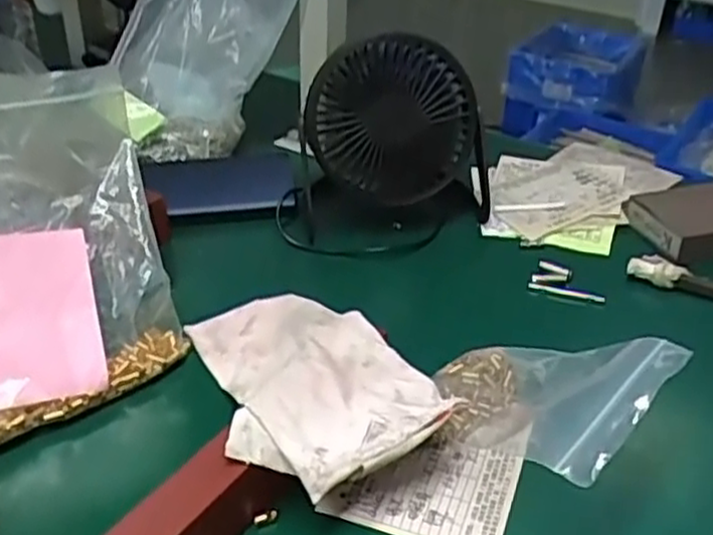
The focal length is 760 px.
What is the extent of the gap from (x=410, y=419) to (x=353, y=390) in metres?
0.037

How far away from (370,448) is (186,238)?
0.297 m

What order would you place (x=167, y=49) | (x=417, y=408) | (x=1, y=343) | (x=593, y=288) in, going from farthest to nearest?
(x=167, y=49), (x=593, y=288), (x=1, y=343), (x=417, y=408)

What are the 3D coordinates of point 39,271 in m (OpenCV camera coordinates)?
(-0.173, 0.002, 0.427)

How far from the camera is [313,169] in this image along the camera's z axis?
57.3cm

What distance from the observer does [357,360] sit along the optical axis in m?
0.400

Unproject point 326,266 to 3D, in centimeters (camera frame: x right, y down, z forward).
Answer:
(-2.2, 0.0, 57.3)

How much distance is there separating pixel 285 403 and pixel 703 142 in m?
1.170

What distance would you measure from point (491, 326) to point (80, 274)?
279mm

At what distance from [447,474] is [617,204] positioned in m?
0.298

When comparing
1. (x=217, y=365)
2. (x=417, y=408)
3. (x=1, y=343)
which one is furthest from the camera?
(x=217, y=365)

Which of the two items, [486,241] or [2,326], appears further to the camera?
[486,241]

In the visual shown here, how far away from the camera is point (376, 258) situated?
56.0cm

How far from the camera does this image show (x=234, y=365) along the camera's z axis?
45.2 centimetres

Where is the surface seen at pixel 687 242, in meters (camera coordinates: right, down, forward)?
(0.232, -0.017, 0.527)

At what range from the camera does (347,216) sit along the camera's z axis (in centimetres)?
58.6

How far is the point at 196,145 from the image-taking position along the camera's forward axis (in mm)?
642

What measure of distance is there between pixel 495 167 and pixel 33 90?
1.263ft

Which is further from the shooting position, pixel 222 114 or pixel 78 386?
pixel 222 114

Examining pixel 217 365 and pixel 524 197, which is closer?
pixel 217 365

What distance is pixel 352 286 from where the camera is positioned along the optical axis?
57.5 cm

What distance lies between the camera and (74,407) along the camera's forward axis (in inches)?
16.53

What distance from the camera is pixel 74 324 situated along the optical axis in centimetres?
43.1
